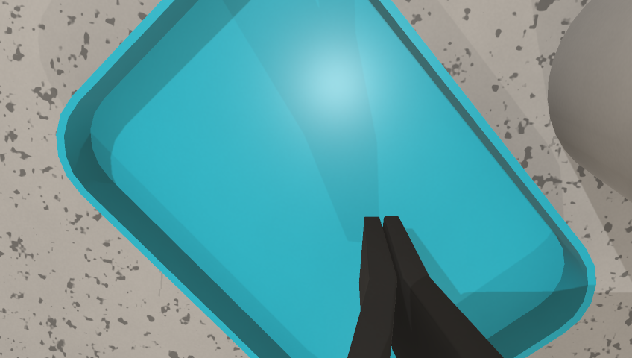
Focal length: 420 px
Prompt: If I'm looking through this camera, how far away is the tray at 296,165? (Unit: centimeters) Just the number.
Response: 11.8

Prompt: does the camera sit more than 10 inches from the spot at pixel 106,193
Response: No

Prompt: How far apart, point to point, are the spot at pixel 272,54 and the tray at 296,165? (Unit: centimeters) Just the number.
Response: 3.1

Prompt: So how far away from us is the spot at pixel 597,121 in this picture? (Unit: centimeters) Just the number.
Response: 8.6

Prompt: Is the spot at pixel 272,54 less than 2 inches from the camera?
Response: No

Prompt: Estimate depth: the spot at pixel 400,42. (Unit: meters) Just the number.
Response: 0.108

